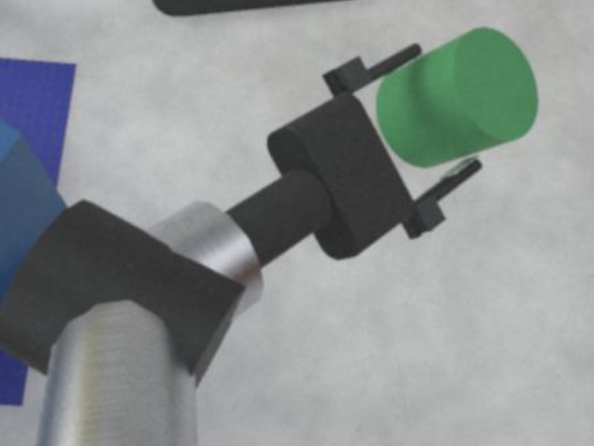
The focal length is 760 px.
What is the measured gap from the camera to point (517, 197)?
27.64 inches

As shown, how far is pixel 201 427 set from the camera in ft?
2.035

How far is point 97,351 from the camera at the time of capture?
34.6cm

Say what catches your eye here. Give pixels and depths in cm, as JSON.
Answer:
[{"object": "mug", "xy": [458, 100], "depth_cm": 52.7}]

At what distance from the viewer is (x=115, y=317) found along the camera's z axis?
36.5 centimetres

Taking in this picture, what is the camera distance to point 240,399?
629 millimetres

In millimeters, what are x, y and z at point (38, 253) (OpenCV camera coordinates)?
(-128, 15, 377)

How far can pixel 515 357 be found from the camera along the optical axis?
66.1 centimetres

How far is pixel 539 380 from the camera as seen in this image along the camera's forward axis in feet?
2.157

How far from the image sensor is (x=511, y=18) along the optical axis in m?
0.755
